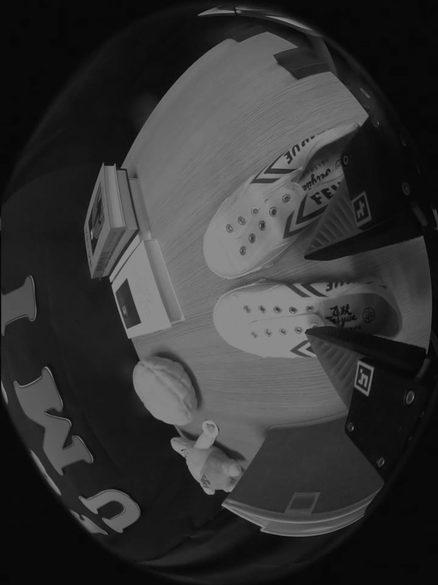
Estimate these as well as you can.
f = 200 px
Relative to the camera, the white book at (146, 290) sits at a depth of 354 millimeters.
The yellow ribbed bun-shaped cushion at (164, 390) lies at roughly 327 millimeters from the camera.
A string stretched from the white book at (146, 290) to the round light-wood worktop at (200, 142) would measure 278 millimeters.
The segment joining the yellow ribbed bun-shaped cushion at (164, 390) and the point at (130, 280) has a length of 241 millimeters.
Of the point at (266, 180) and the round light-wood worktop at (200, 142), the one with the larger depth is the round light-wood worktop at (200, 142).
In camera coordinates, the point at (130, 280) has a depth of 394 millimeters.
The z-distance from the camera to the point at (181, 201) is 285 millimeters.
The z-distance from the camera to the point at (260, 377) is 270 millimeters.
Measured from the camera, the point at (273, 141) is 168 millimeters away.
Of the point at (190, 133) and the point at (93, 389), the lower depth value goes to the point at (190, 133).
